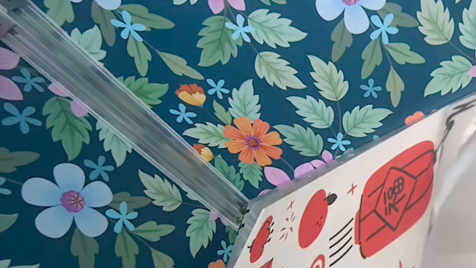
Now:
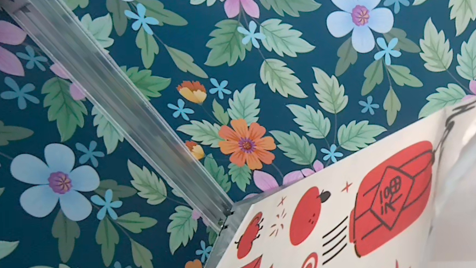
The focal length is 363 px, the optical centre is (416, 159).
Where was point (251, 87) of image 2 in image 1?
[248, 83]
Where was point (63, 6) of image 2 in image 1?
[51, 23]
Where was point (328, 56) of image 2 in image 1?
[321, 42]
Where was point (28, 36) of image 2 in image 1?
[22, 59]
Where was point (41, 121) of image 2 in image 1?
[46, 143]
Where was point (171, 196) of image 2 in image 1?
[186, 200]
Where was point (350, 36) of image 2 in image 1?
[342, 18]
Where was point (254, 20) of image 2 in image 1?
[241, 13]
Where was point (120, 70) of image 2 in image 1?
[118, 82]
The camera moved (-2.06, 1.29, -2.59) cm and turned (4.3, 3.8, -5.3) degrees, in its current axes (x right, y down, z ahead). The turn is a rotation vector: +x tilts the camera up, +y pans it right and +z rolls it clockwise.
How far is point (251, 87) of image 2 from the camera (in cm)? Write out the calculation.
In image 1: (248, 83)
Lens distortion: small, but non-square pixels can throw off triangulation
Depth by eye ≈ 52.0 cm
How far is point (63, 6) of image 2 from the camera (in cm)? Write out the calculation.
In image 1: (51, 23)
Lens distortion: small, but non-square pixels can throw off triangulation
Depth by eye ≈ 44.6 cm
